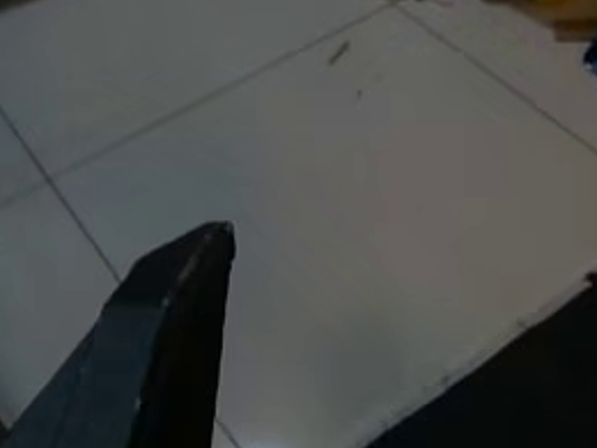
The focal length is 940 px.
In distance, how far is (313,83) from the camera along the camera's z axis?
1262 millimetres

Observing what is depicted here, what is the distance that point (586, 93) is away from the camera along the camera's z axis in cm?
118.7

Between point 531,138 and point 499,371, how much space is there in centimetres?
34.1

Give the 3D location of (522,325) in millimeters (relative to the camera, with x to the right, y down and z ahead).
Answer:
(234, 106, 970)

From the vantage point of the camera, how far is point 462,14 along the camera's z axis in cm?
132.3

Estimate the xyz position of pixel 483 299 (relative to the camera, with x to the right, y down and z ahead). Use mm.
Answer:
(199, 81, 1001)

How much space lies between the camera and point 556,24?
1.29m

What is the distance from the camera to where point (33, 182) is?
120.4 centimetres

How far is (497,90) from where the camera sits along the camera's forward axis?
1.21 m

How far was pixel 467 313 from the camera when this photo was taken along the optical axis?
39.01 inches

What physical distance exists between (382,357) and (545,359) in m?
0.17

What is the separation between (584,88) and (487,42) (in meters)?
0.16

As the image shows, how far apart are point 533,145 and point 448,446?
16.50 inches

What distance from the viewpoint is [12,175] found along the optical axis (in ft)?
3.99

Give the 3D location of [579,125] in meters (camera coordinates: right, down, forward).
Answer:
(0.354, -0.124, 1.151)

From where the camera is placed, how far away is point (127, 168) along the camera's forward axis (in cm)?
120.3
